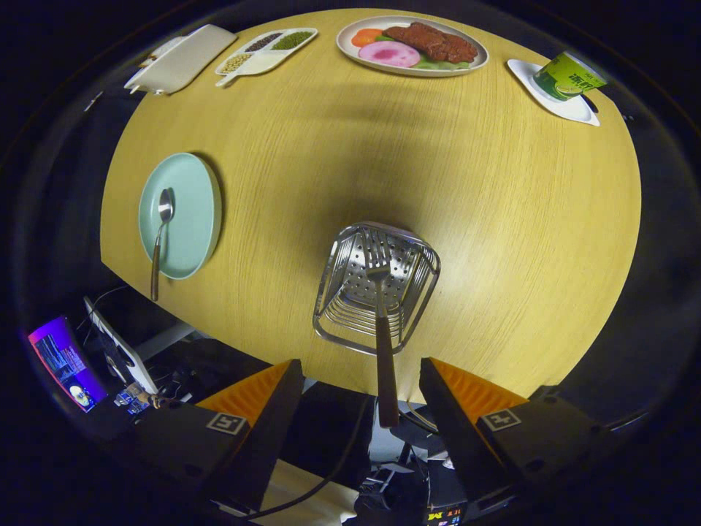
The estimated depth of the green plate at (196, 212) from the camera is 289 millimetres.
The estimated depth of the spoon at (160, 237) from the camera is 311 millimetres.
From the camera's viewpoint, the farther of the desk at (511, 240) and point (226, 128) is point (226, 128).
